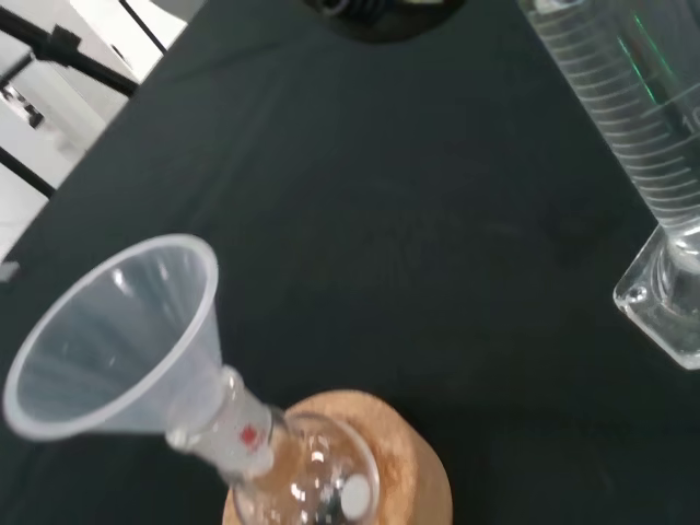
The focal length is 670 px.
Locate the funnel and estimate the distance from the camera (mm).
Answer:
(115,335), 194 mm

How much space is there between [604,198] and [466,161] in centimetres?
8.3

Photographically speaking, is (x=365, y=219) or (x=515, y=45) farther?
(x=515, y=45)

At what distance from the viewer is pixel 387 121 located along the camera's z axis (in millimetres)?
416

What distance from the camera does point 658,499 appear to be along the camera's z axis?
0.202 meters

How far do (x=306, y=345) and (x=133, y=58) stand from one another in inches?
109.57

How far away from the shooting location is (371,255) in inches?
13.43

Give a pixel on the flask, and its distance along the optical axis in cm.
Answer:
(305,475), 21.0 cm

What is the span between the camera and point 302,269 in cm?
36.3

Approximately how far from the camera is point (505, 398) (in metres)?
0.249

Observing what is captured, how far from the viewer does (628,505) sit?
20.6 cm

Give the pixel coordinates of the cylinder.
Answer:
(645,152)

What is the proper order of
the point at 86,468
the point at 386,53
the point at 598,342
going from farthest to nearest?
the point at 386,53 > the point at 86,468 > the point at 598,342

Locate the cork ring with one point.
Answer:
(422,475)

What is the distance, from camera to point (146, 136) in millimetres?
612

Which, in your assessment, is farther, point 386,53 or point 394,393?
point 386,53

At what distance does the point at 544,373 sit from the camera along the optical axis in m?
0.248

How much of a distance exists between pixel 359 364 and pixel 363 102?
0.214 m

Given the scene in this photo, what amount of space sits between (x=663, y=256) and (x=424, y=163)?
0.513 feet

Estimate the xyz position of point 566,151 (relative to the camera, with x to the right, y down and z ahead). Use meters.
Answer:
(0.101, -0.053, 0.317)

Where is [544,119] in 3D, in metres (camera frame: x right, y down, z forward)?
(0.097, -0.073, 0.340)
